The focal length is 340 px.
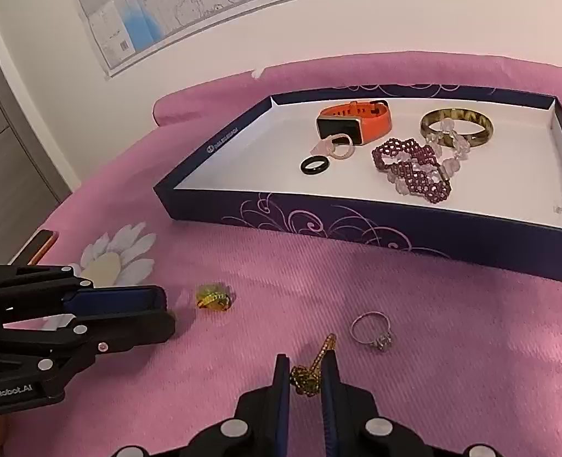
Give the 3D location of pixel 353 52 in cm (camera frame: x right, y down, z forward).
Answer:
(8.7, -22.8, 38.1)

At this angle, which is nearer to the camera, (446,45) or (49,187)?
(446,45)

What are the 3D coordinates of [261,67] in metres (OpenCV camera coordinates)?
(-0.032, -0.247, 0.473)

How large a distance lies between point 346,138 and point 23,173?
4.633 feet

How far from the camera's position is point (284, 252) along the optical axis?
0.198 metres

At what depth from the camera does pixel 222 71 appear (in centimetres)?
51.8

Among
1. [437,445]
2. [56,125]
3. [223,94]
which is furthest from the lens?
[56,125]

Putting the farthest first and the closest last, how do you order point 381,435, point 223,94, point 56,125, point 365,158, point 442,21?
point 56,125, point 223,94, point 442,21, point 365,158, point 381,435

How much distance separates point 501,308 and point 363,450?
9.8cm

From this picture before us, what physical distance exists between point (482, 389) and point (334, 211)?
0.112m

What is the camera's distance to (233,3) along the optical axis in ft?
1.356

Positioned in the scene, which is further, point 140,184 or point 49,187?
point 49,187

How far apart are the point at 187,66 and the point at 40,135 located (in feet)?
3.405

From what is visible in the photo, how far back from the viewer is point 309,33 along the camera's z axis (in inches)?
15.54

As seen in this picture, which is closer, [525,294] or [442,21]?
[525,294]

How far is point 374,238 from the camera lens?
0.172 meters

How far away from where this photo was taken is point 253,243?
0.214 meters

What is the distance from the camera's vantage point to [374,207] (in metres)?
0.157

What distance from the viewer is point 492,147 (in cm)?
21.5

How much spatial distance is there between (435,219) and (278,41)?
39.5cm

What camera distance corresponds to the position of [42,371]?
0.100 m

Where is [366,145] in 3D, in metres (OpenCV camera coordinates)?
(0.069, -0.070, 0.265)

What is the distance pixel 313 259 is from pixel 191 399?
3.88 inches
